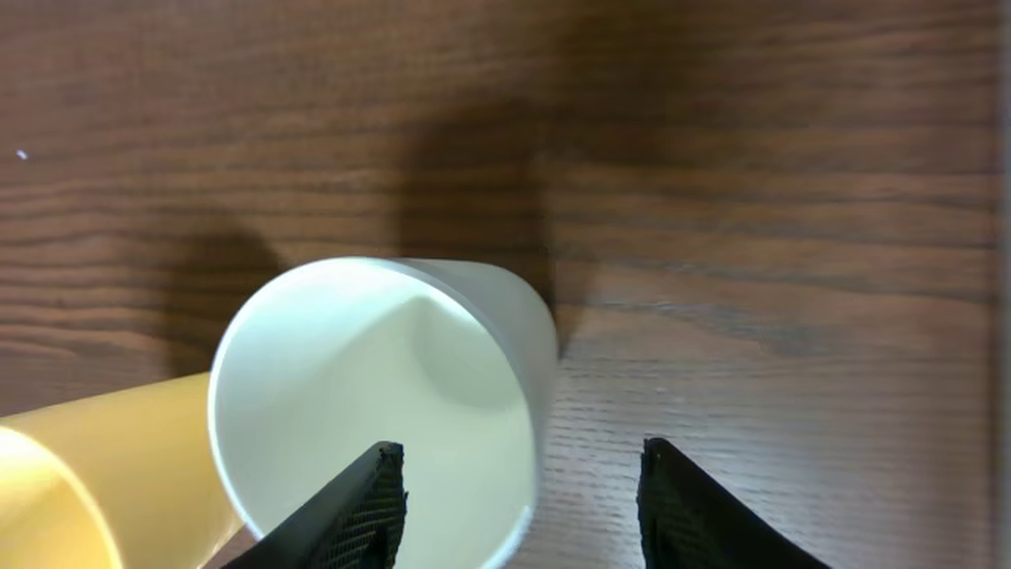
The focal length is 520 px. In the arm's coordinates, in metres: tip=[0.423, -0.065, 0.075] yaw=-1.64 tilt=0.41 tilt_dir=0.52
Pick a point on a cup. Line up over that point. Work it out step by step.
Cup: at (376, 384)
Going straight down, the gripper lands at: (565, 355)
Gap right in the image ≈ -0.059 m
Gap up in the image ≈ -0.008 m
Image right, in the arm's axes = (cos(yaw), sin(yaw)) = (cos(-1.64), sin(-1.64)) = (-0.069, -0.998)
Image up, in the arm's axes = (-sin(yaw), cos(yaw)) = (0.998, -0.069)
Move = gap right × image right + gap up × image up = -0.059 × (-0.069, -0.998) + (-0.008) × (0.998, -0.069) = (-0.004, 0.059) m
Target = tip + move = (0.423, -0.065) + (-0.004, 0.059) = (0.419, -0.006) m
Length of the move = √((-0.004)² + 0.059²) = 0.059 m
Already lined up (within 0.02 m)? 0.059 ≥ 0.02, so no
